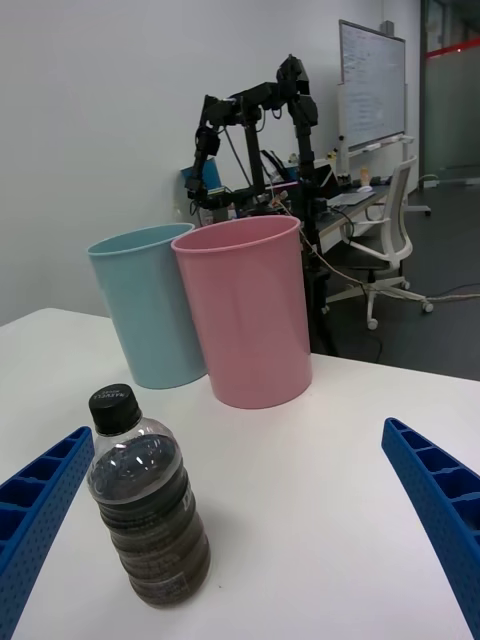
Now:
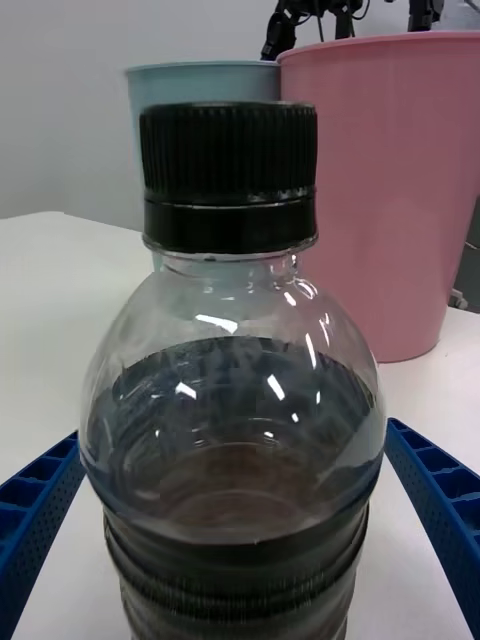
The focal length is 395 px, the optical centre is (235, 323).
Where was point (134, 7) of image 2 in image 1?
[93, 115]
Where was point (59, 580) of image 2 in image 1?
[91, 554]
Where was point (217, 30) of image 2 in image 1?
[166, 114]
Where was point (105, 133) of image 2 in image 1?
[83, 221]
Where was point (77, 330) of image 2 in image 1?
[83, 415]
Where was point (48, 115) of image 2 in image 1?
[34, 217]
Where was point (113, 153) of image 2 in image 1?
[93, 235]
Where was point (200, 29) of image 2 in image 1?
[151, 117]
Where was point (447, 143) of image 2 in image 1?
[267, 290]
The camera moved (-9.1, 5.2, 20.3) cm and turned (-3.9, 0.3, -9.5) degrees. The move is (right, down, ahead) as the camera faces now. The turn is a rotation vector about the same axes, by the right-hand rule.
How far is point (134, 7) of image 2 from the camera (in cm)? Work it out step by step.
Match in image 1: (93, 115)
Lens distortion: too large to triangulate
Depth by eye ~ 142.1 cm
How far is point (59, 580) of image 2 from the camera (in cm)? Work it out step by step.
Match in image 1: (91, 554)
Lens distortion: too large to triangulate
Depth by eye ~ 17.4 cm
